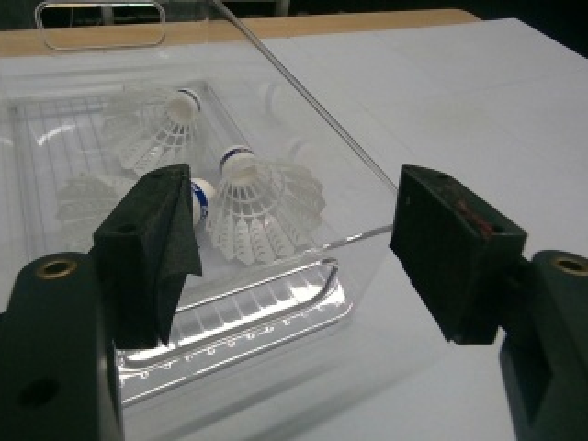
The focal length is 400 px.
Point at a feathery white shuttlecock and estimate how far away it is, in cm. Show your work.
Pixel: (149, 125)
Edge pixels: (103, 132), (197, 132)
Span in pixels = 197 - 103 = 94 px
Physical span ≈ 6.2 cm
Depth = focal length × physical span / span in pixels = 400 × 6.2 / 94 = 26.4 cm
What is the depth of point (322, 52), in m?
0.43
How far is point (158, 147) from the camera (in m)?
0.27
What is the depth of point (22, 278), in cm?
7.0
